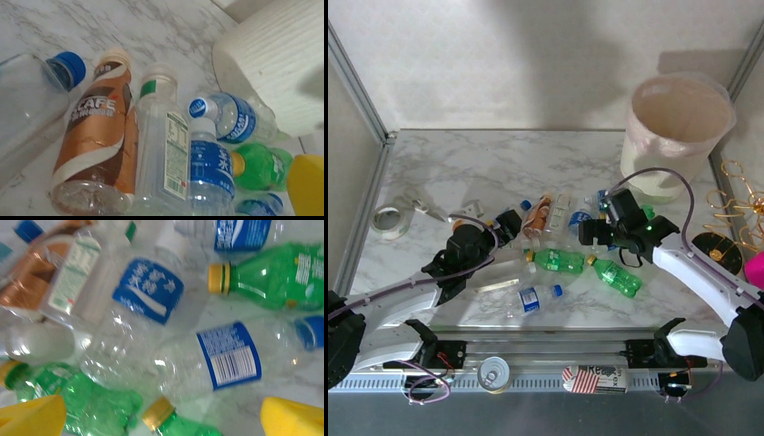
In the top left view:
Question: Is 0.1 metres more than the distance from the fingertips to the plastic bottles at (160,137)?
Answer: no

Question: how far sideways is the bin at (288,60) from the tool tip
Answer: right 0.221 metres

Question: How far past the fingertips, in the pointing direction, is the bin at (288,60)?
Answer: 0.328 metres

